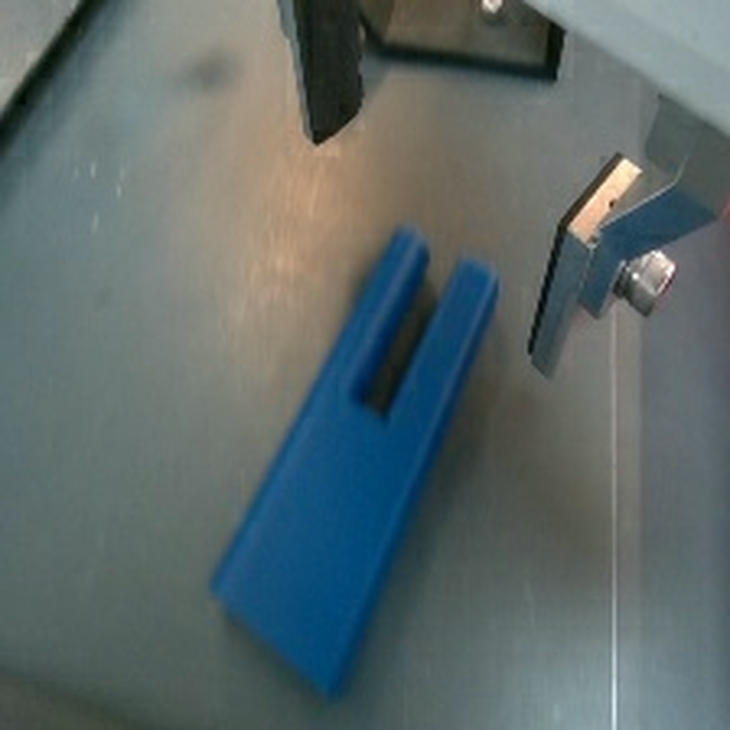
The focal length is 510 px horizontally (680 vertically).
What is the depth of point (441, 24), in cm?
22.8
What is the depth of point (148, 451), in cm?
15.6
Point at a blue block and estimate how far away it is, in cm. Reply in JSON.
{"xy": [304, 568], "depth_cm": 12.5}
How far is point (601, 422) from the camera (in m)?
0.155
